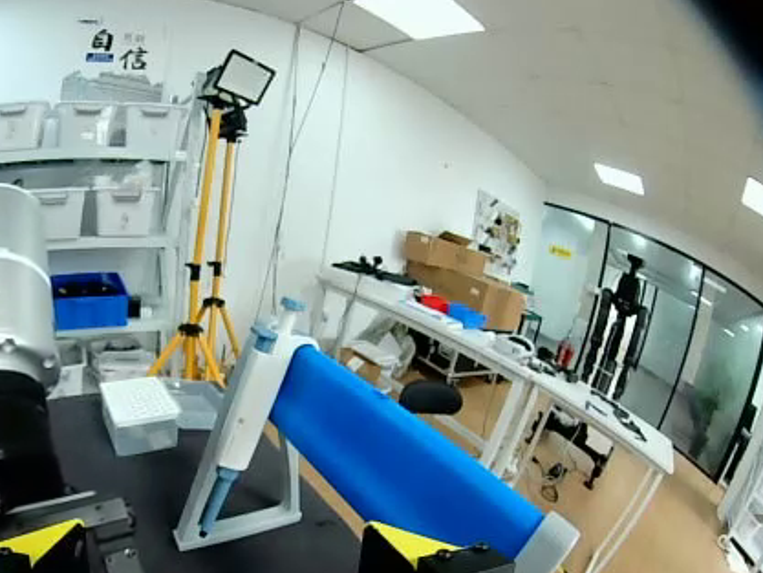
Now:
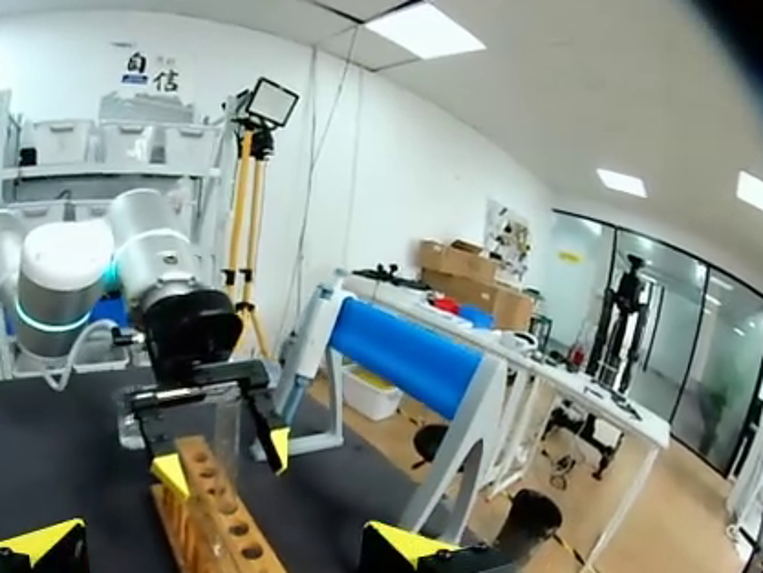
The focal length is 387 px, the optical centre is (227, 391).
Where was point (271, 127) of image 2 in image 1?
[244, 105]
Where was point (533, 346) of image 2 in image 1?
[530, 352]
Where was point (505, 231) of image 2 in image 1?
[496, 223]
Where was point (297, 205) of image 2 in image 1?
[274, 192]
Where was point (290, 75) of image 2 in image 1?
[270, 54]
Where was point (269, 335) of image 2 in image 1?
[243, 331]
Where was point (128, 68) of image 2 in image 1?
[94, 46]
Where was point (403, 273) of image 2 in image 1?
[388, 266]
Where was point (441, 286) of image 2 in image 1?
[428, 280]
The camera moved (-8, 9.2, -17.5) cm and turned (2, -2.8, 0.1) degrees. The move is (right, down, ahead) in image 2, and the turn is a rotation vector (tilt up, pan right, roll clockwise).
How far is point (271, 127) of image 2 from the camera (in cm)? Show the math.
Same point in image 1: (244, 105)
Lens distortion: too large to triangulate
Depth by eye ≈ 165.6 cm
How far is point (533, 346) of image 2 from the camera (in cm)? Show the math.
Same point in image 1: (530, 352)
Lens distortion: too large to triangulate
Depth by eye ≈ 144.7 cm
